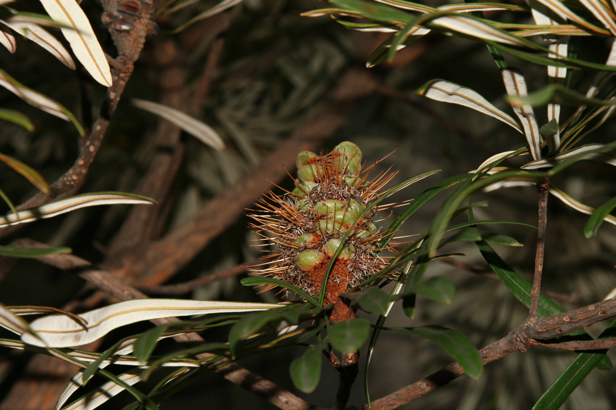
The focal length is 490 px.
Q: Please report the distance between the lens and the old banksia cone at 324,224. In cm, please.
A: About 23.0 cm from the camera.
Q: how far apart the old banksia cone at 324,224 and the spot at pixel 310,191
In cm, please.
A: Roughly 1.9 cm in a straight line.
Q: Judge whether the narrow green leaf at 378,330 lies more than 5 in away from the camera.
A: Yes
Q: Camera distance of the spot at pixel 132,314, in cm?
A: Roughly 21.0 cm.
